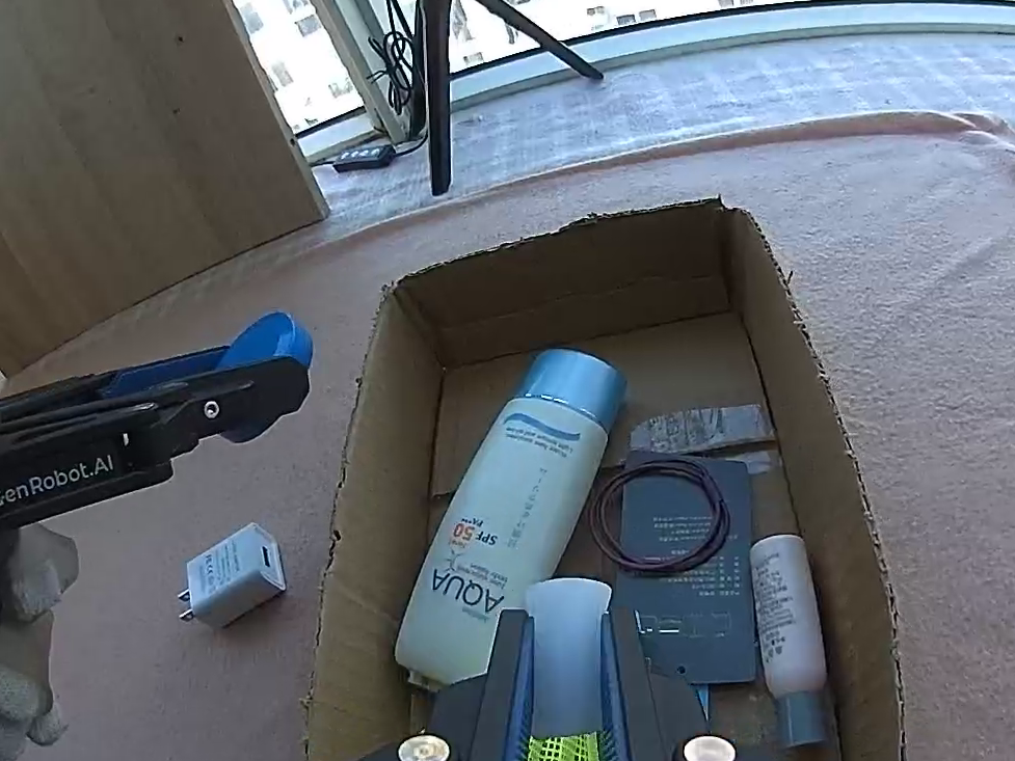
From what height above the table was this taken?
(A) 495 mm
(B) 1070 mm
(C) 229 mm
(C) 229 mm
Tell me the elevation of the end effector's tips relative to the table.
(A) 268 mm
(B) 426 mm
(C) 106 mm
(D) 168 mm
(C) 106 mm
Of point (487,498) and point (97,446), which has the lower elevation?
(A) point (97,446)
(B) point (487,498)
(B) point (487,498)
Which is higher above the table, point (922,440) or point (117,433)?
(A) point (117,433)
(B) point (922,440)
(A) point (117,433)
